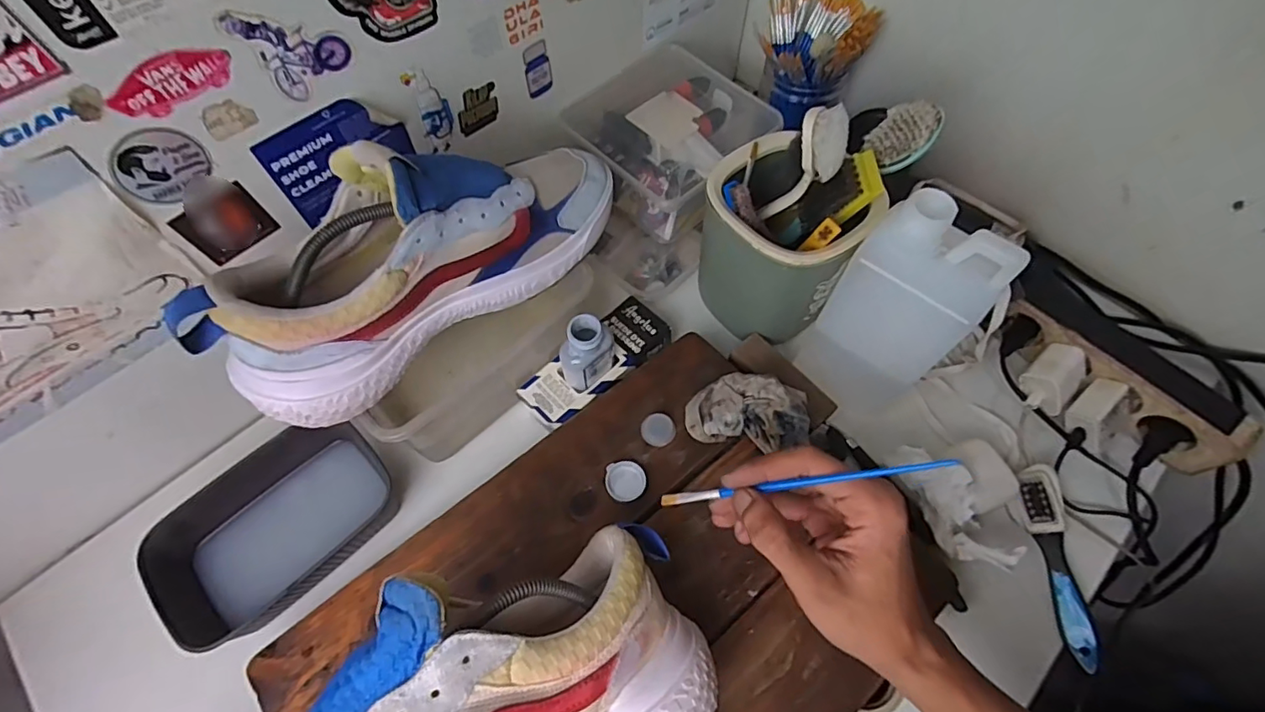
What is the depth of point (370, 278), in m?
0.328
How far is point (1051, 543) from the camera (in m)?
0.409
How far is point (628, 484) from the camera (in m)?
0.419
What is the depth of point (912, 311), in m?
0.379
